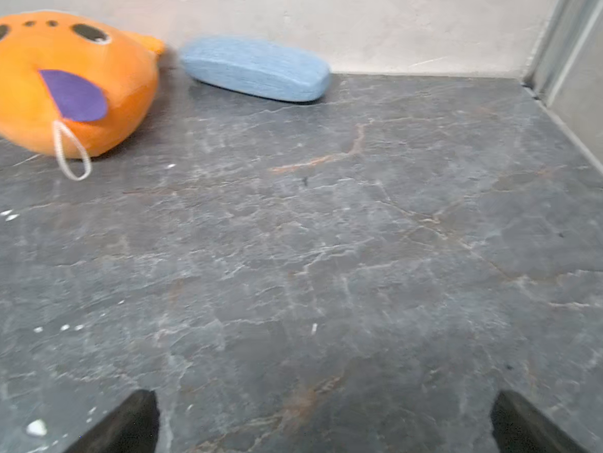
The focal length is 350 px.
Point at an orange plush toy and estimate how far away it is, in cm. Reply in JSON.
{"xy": [53, 75], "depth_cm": 20.9}
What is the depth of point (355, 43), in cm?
40.9
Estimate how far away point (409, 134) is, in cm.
32.0
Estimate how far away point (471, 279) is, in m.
0.218
